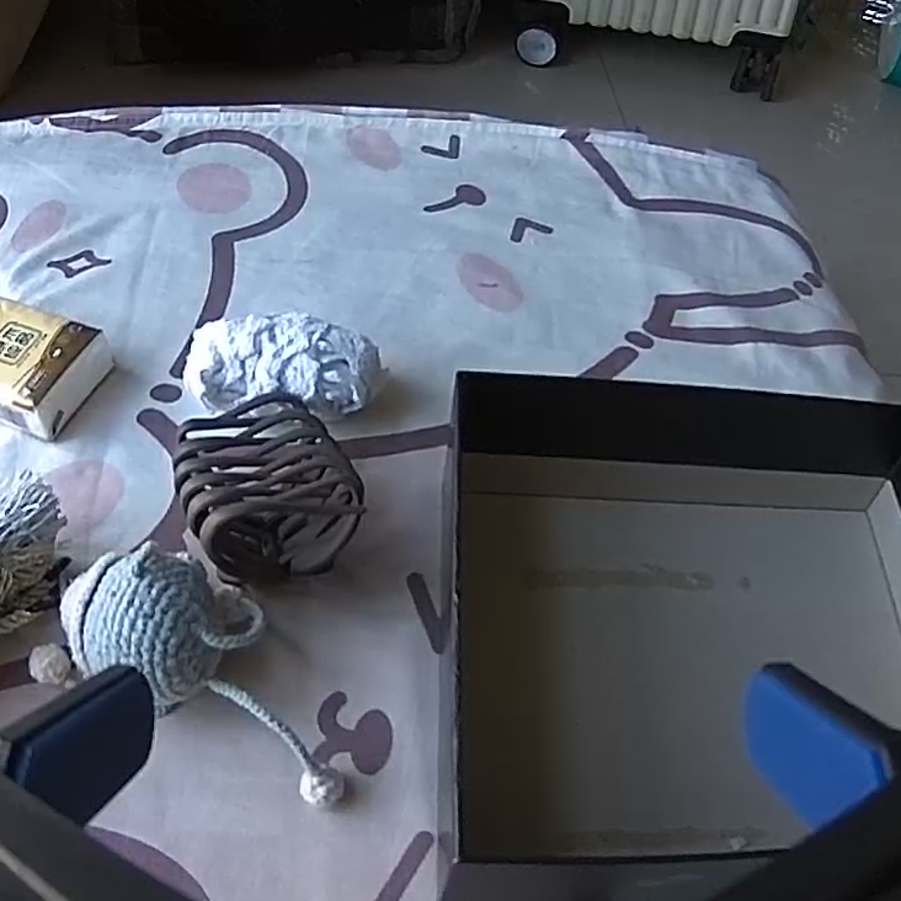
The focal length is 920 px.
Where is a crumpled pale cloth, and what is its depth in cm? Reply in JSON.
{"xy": [284, 360], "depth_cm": 36.7}
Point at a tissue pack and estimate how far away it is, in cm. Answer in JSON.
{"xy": [21, 360], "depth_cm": 37.6}
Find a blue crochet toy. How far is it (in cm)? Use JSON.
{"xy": [148, 606], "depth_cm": 27.9}
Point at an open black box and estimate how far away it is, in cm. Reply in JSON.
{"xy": [698, 416], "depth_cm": 34.3}
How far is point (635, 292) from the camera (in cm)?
47.5
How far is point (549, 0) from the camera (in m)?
0.963
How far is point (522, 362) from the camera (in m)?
0.432
